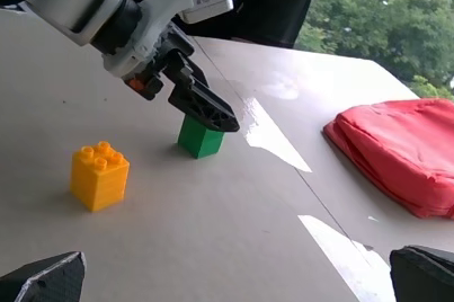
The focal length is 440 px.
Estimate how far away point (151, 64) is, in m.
0.36
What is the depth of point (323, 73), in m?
0.73
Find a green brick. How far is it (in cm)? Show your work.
Position in the image: (201, 141)
Edge pixels: (180, 131), (218, 149)
Size in pixels = √((218 − 180)² + (149 − 131)²) = 42 px
Actual size ≈ 4.2 cm
Distance = focal length × actual size / size in pixels = 440 × 4.2 / 42 = 44.0 cm
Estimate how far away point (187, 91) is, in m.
0.38
